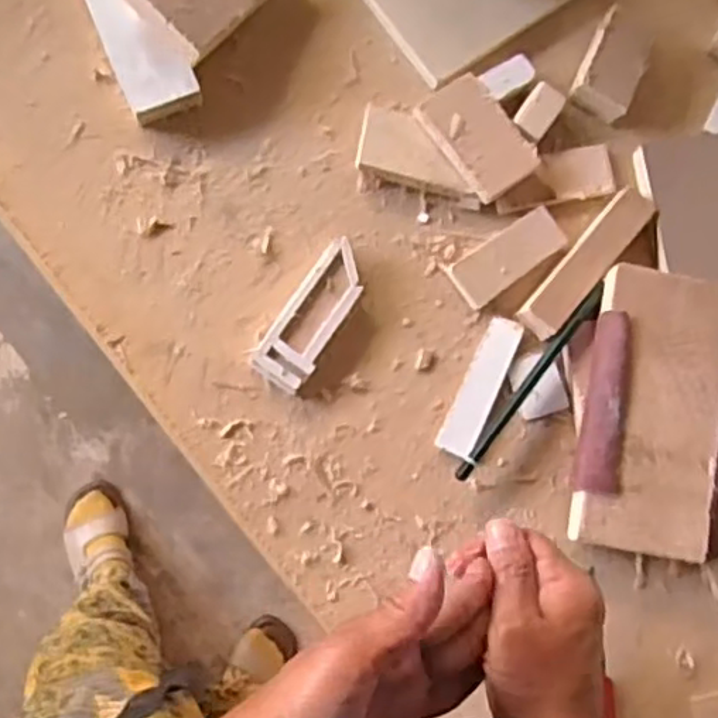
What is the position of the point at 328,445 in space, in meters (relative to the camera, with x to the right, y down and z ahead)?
(-0.017, 0.048, 0.450)

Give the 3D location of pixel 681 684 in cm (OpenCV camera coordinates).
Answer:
(17.8, 18.1, 45.9)

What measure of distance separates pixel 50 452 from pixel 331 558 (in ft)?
2.919

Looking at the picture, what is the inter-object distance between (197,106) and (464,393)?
22.1 cm

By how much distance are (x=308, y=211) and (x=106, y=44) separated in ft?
0.471

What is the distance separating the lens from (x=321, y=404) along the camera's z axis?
455mm

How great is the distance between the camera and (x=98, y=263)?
44.6 cm

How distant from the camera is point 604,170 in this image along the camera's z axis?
512 millimetres

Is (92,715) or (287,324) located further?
(92,715)

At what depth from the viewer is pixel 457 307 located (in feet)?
1.576

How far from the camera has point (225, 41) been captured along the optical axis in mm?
480

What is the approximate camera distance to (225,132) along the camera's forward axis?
47.7 centimetres

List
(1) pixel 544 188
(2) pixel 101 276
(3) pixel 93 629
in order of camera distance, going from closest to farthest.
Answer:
(2) pixel 101 276
(1) pixel 544 188
(3) pixel 93 629

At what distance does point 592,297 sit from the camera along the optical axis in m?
0.481

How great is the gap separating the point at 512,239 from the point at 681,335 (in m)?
0.106

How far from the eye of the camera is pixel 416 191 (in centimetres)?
48.9

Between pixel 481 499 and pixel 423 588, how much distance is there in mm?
177

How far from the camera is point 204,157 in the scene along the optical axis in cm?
47.1

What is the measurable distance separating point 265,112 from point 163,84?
2.38 inches

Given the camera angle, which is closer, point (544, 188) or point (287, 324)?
point (287, 324)

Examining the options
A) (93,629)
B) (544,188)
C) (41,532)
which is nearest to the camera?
(544,188)

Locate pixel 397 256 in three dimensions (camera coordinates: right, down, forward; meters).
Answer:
(0.021, -0.058, 0.479)
